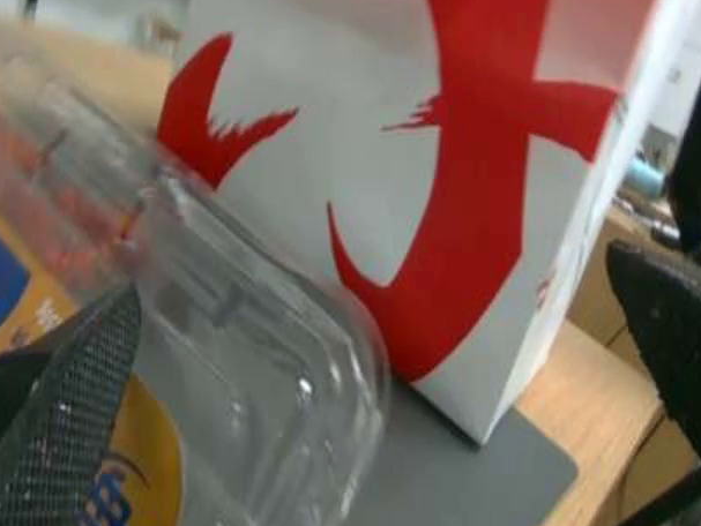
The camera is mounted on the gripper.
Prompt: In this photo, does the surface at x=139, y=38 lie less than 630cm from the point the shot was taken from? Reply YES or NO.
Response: YES

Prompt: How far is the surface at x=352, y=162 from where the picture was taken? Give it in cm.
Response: ~32.8cm

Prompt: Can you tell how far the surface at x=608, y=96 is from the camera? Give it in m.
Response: ~0.274m

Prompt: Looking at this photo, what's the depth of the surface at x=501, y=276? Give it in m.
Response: ~0.303m

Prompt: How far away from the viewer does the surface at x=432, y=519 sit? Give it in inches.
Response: ~10.1in

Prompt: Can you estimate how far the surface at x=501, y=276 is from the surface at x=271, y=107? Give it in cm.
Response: ~16.0cm

